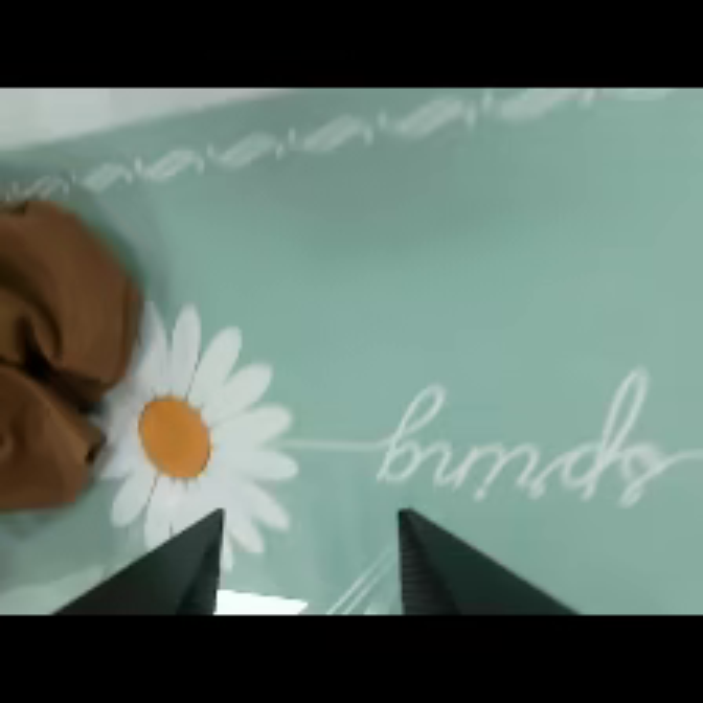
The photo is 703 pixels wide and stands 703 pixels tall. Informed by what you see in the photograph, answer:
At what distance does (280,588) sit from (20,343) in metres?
0.154

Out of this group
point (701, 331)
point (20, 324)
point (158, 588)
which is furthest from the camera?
point (20, 324)

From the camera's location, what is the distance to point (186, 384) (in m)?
0.311

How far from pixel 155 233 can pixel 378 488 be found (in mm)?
138

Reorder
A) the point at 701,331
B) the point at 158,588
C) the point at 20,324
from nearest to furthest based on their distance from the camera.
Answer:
the point at 158,588
the point at 701,331
the point at 20,324

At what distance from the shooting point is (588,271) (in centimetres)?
22.6

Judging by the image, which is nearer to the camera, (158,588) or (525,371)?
(158,588)

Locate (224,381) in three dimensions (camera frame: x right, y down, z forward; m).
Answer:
(-0.034, -0.004, 0.302)

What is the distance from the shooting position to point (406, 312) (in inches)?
10.13

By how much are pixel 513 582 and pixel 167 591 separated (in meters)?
0.069

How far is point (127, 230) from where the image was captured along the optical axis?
1.000 feet

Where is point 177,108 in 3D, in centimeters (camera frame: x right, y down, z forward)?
(-4.9, -10.9, 27.8)

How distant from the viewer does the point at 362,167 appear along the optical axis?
0.823 feet

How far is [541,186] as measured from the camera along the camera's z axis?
0.226m

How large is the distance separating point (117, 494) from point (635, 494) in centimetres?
22.8

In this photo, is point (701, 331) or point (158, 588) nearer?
point (158, 588)

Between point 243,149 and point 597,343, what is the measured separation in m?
0.145

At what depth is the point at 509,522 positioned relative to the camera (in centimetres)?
25.8

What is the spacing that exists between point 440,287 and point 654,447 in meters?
0.086

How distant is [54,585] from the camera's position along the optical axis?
1.271 feet

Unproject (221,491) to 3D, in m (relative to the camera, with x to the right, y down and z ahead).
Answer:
(-0.037, 0.044, 0.316)

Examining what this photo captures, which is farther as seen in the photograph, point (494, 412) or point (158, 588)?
point (494, 412)

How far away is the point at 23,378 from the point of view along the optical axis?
0.307m
